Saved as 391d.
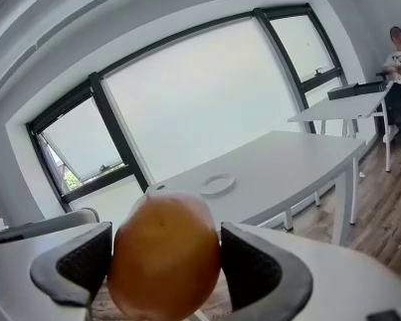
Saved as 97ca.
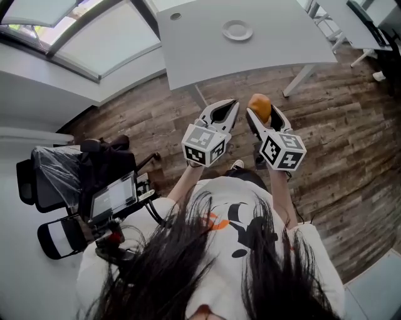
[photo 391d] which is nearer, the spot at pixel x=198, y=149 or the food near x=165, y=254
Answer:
the food near x=165, y=254
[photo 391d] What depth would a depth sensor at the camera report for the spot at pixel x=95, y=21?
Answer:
61.1cm
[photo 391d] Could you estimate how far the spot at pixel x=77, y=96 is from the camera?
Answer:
92.4cm
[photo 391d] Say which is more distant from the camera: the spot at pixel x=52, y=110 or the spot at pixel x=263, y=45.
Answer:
the spot at pixel x=263, y=45
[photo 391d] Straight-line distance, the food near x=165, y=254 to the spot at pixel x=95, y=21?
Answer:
132.5cm
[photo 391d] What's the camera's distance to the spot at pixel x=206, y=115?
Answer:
124.1cm
